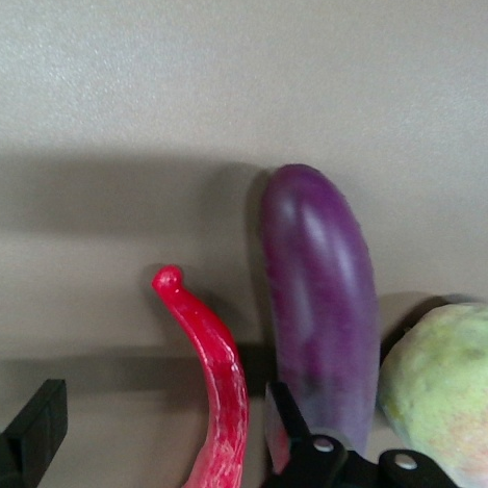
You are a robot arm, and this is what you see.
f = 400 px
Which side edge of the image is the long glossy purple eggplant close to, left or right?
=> right
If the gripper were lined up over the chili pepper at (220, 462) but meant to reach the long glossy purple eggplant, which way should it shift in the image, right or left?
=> right
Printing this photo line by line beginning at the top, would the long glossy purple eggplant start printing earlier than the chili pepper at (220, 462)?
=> yes
